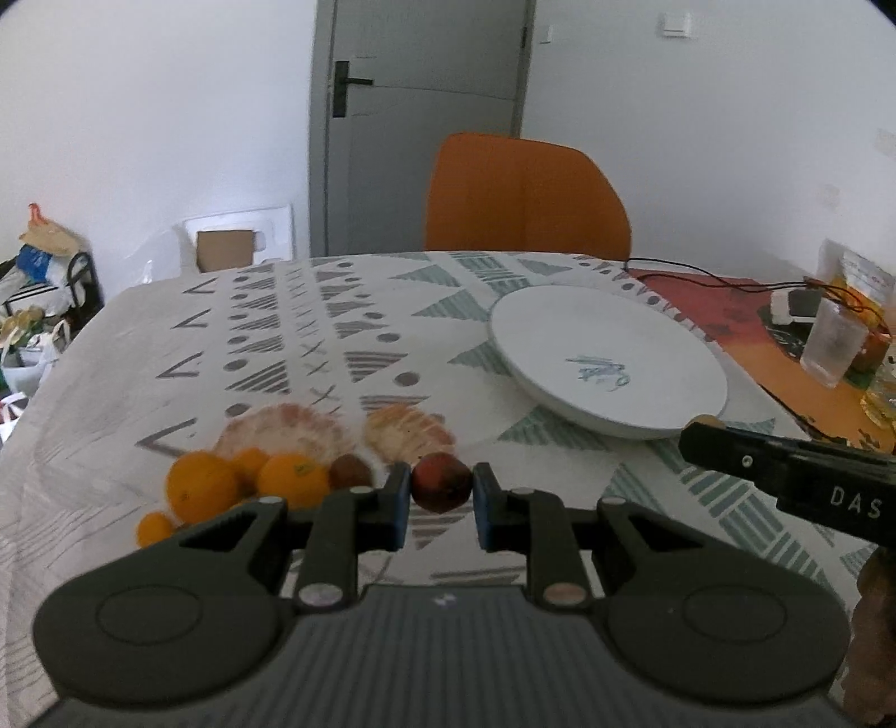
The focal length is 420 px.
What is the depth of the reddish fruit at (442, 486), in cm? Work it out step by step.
Real size ≈ 2.1 cm
Endpoints: (442, 452), (442, 513)
Size in the image = 513 − 452 = 61 px
Depth = focal length × real size ÷ size in the image = 420 × 2.1 ÷ 61 = 14.5 cm
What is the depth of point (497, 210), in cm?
77.7
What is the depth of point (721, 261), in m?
0.84
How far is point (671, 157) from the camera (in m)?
0.91
